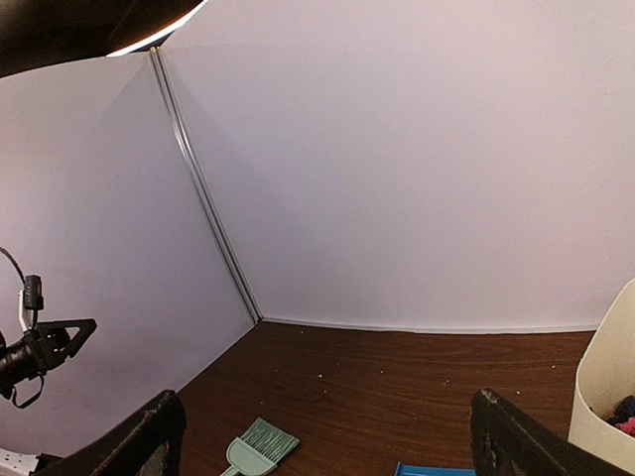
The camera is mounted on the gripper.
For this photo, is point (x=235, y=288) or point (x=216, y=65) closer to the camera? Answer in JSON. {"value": "point (x=216, y=65)"}
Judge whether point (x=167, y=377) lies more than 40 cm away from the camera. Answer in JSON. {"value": true}
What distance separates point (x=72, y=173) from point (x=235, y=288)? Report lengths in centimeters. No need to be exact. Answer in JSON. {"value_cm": 61}
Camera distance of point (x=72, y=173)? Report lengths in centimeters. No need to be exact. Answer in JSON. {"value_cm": 67}
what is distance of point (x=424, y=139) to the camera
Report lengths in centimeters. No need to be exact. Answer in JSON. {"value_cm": 59}
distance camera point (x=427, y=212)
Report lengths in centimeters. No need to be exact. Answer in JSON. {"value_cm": 64}
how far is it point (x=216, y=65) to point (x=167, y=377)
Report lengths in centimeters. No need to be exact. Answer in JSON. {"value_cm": 86}
